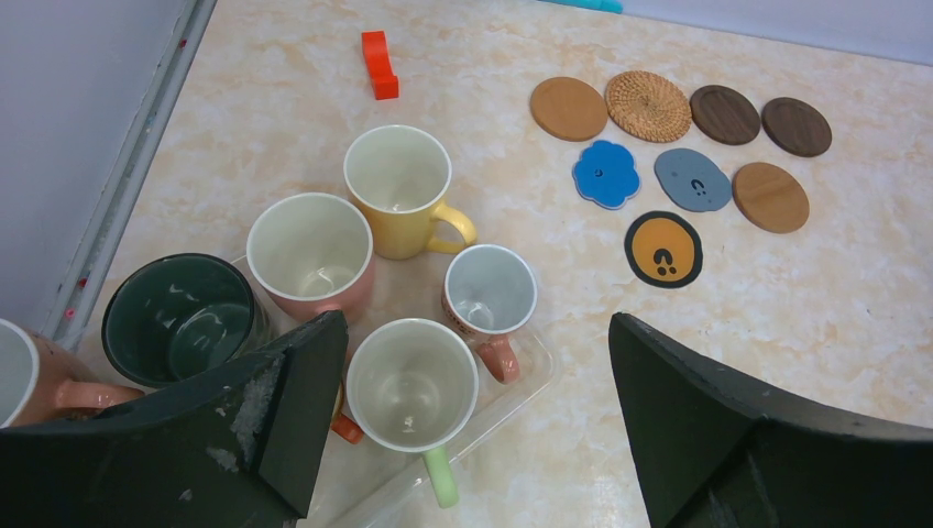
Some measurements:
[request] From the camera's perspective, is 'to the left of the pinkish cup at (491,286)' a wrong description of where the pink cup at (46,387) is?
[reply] No.
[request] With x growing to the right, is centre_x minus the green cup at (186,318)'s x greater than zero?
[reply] Yes.
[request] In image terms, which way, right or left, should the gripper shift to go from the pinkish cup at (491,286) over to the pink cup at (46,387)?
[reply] Left.
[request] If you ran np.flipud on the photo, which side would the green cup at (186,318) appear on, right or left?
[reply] Left.
